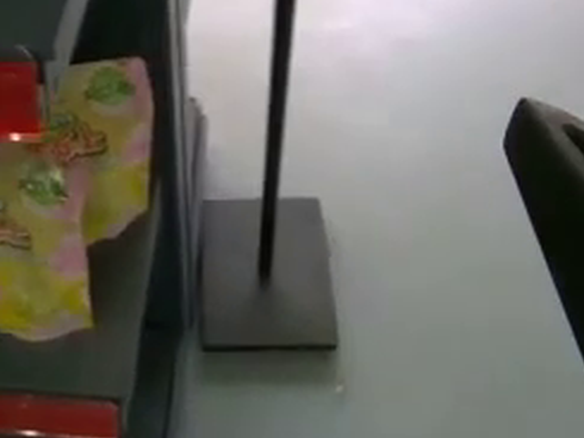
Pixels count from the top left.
Query: Which is the more distant of the spot at pixel [191, 246] and the spot at pixel [370, 241]? Answer in JSON.
Result: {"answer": "spot at pixel [370, 241]"}
Query: Can you see whether the spot at pixel [294, 167] or the spot at pixel [523, 15] is farther from the camera? Answer in JSON.
Result: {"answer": "spot at pixel [523, 15]"}
Query: Checking: how far is the spot at pixel [215, 429] from my camera right now in centimetres? Round it. Answer in JSON.
Result: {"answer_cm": 124}
Query: Can you tell how far the spot at pixel [177, 58] is from the camera in centimetres? Round it. Answer in JSON.
Result: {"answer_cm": 76}
Query: Camera distance of the spot at pixel [406, 160] in centimetres? Round it. Answer in JSON.
Result: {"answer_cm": 156}
Query: Distance, the spot at pixel [370, 241] to the spot at pixel [523, 15] in centimetres? Round it. Answer in JSON.
Result: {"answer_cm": 70}
Query: how far the spot at pixel [215, 429] from the spot at pixel [177, 58]
[centimetres] Round it. Answer in JSON.
Result: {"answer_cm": 69}
